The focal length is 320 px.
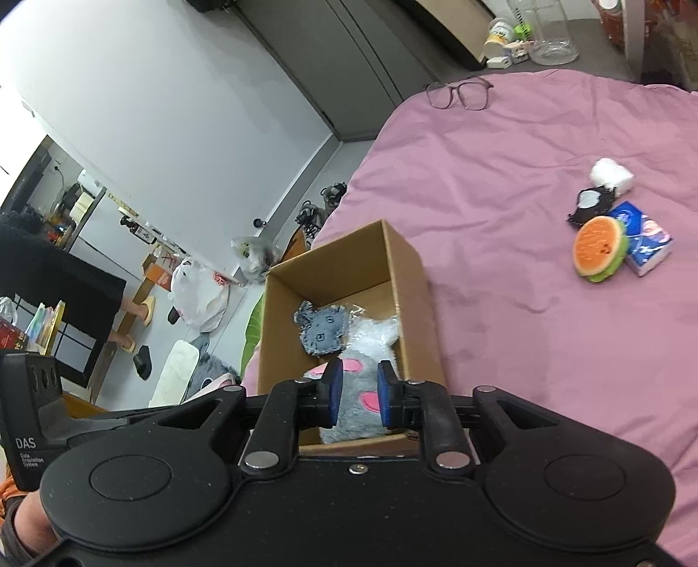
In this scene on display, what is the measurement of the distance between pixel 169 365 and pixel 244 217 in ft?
2.70

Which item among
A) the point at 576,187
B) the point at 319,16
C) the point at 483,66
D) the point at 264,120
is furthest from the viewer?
the point at 264,120

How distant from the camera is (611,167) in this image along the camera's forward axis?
263 millimetres

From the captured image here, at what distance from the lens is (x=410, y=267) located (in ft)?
1.02

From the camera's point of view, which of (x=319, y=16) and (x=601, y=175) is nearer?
(x=601, y=175)

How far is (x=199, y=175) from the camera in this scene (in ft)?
3.87

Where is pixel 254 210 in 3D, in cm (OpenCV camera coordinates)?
(-47.1, -35.5, 140.8)

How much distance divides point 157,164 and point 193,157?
0.527 ft

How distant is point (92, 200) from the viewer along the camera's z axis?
1.65m

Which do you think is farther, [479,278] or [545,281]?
[479,278]

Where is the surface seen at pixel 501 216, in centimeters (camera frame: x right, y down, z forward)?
(16.7, -8.3, 34.7)

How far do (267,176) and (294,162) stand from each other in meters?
0.17

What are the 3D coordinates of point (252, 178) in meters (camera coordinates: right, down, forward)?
(-0.475, -0.494, 1.359)

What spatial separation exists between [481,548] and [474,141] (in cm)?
48.8

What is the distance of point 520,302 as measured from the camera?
0.29m

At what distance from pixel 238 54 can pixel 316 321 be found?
140.0 centimetres

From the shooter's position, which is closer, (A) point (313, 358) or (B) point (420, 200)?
(A) point (313, 358)

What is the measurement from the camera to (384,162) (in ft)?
1.67

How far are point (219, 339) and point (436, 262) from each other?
1206 mm

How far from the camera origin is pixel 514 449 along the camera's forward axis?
5.6 centimetres

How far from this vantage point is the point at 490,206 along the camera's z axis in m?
0.36

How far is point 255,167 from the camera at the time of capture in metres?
1.36

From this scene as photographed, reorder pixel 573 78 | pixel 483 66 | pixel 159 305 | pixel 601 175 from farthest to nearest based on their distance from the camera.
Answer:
pixel 159 305 → pixel 483 66 → pixel 573 78 → pixel 601 175
